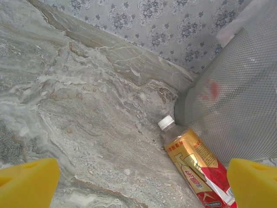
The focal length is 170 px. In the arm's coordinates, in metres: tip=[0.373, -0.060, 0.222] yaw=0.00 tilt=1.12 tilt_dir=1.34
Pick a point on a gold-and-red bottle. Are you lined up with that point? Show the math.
Gold-and-red bottle: pixel (195, 164)
Going straight down, the gripper lands at: (84, 202)
Error right in the picture ≈ 0.167 m
Error up in the picture ≈ 0.059 m
Picture right, in the arm's axes = (cos(yaw), sin(yaw)) = (cos(0.00), sin(0.00)) = (1.000, 0.000)
Picture up, in the arm's axes = (-sin(yaw), cos(yaw)) = (0.000, 1.000)
Move = error right × picture right + error up × picture up = 0.167 × (1.000, 0.000) + 0.059 × (0.000, 1.000) = (0.167, 0.059) m
Target = tip + move = (0.373, -0.060) + (0.167, 0.059) = (0.540, -0.001) m
Length of the move = √(0.167² + 0.059²) = 0.177 m
Lined up (within 0.02 m)? 0.177 ≥ 0.02, so no
